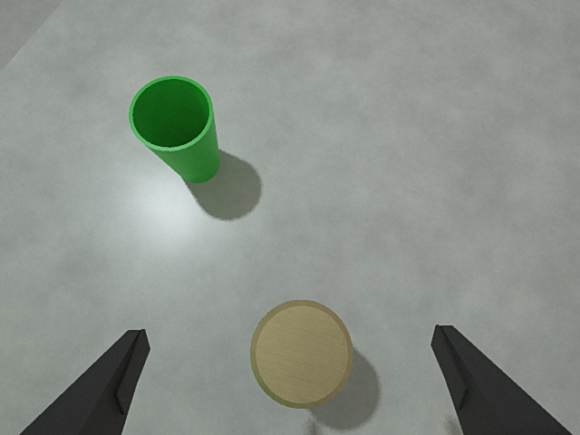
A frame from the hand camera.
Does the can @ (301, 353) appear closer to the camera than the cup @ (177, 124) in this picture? yes
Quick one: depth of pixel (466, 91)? 42.7 cm
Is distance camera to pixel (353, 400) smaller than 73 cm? yes
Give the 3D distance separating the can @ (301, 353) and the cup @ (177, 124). 24.2 cm
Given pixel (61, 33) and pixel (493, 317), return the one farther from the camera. pixel (61, 33)
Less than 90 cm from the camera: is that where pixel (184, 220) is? yes
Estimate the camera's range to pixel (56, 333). 35.2 cm
